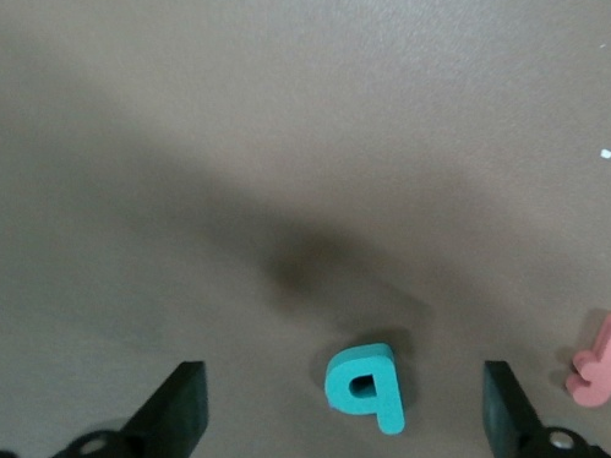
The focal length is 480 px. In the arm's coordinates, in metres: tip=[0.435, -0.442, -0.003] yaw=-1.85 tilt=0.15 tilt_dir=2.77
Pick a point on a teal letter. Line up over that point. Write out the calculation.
Teal letter: at (363, 386)
Spot straight below the gripper: (346, 372)
Offset right in the picture ≈ 0.006 m
Offset up in the picture ≈ -0.003 m
Picture right, in the arm's axes = (cos(yaw), sin(yaw)) = (cos(-1.85), sin(-1.85)) = (-0.276, -0.961)
Picture up, in the arm's axes = (-sin(yaw), cos(yaw)) = (0.961, -0.276)
Move = offset right × picture right + offset up × picture up = 0.006 × (-0.276, -0.961) + (-0.003) × (0.961, -0.276) = (-0.005, -0.005) m
Goal = tip + move = (0.435, -0.442) + (-0.005, -0.005) = (0.430, -0.447) m
Length of the move = √((-0.005)² + (-0.005)²) = 0.007 m
Lined up before moving (within 0.02 m)? 0.007 < 0.02, so yes
